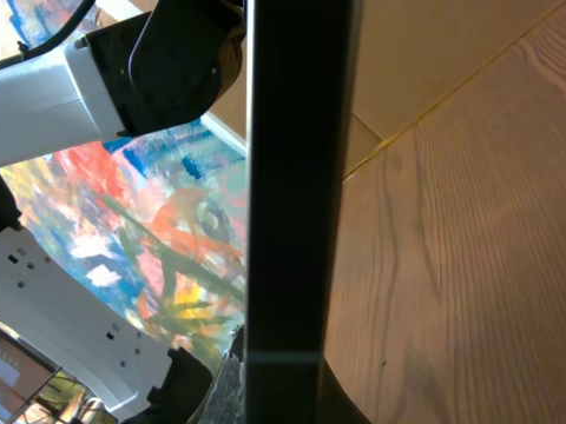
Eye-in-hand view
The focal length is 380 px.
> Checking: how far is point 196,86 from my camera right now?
18.7 centimetres.
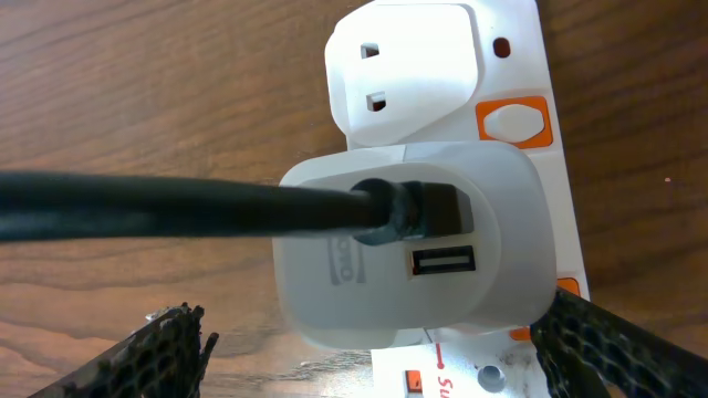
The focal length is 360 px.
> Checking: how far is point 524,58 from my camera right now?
10.8 centimetres.
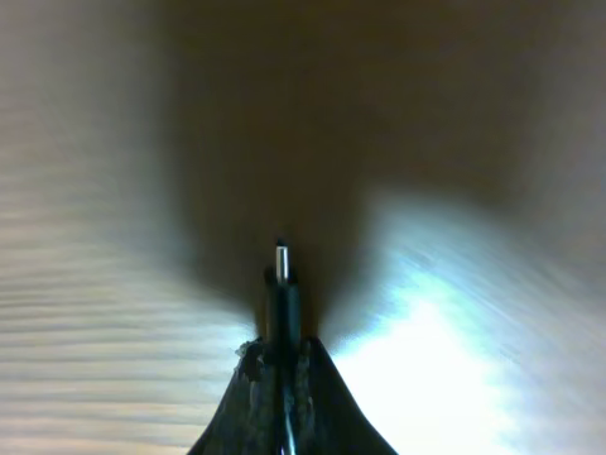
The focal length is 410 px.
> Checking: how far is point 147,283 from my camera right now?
9.7 centimetres.
